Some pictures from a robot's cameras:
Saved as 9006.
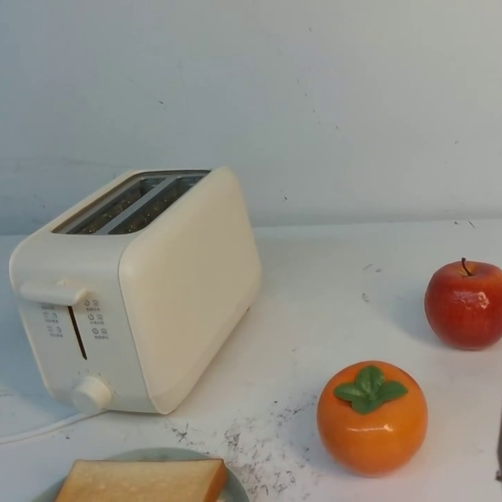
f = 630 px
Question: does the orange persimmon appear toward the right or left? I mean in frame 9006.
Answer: Right.

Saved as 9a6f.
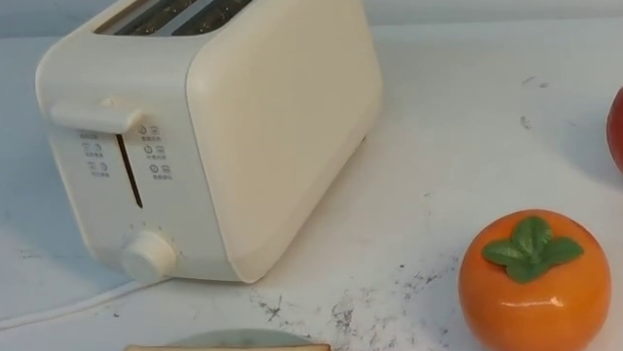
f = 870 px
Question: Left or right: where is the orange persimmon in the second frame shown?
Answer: Right.

